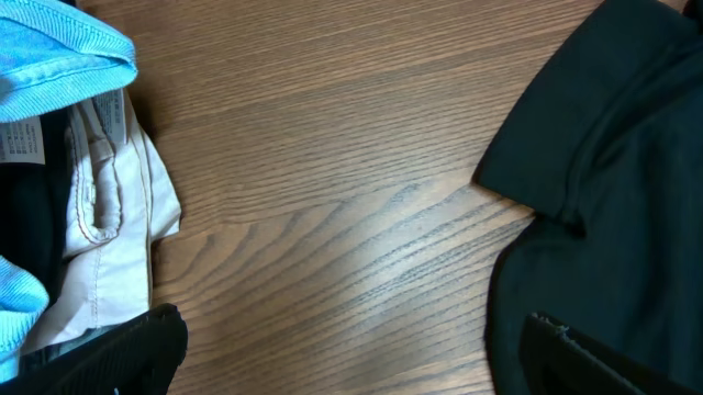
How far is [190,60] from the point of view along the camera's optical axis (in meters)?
0.28

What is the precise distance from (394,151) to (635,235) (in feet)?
0.58

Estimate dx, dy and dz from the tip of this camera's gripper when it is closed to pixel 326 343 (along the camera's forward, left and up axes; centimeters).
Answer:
(13.6, 1.6, -6.1)

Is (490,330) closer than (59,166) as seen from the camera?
No

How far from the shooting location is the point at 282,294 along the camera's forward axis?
0.779 feet

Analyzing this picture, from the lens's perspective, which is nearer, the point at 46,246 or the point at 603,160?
the point at 46,246

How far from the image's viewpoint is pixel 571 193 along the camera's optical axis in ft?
0.81

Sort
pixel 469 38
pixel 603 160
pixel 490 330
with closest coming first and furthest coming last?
pixel 490 330, pixel 603 160, pixel 469 38

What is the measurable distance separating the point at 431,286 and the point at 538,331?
155mm

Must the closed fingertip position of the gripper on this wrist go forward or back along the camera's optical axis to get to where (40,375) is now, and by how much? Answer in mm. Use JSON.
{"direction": "back", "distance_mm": 37}

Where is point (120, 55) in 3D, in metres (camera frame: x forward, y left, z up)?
(0.189, 0.124, 0.077)

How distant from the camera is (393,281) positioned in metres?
0.24

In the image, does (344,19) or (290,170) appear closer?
(290,170)

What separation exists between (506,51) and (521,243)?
0.15m

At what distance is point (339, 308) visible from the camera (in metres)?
0.24

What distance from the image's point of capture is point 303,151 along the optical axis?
10.26 inches

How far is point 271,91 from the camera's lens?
0.27 meters

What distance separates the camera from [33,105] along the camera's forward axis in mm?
158

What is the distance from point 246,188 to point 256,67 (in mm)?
97

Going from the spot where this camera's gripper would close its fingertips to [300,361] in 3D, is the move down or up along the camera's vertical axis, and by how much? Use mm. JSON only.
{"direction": "down", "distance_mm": 71}

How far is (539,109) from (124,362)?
0.29 m

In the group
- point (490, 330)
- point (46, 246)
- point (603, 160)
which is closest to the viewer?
point (46, 246)

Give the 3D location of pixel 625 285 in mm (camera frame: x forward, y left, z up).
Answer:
(238, -184, -59)

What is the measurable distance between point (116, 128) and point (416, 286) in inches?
8.76

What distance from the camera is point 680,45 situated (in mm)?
279

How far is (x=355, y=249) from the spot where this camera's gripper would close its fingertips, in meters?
0.15

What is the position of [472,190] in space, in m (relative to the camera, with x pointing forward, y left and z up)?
(0.255, -0.086, 0.006)
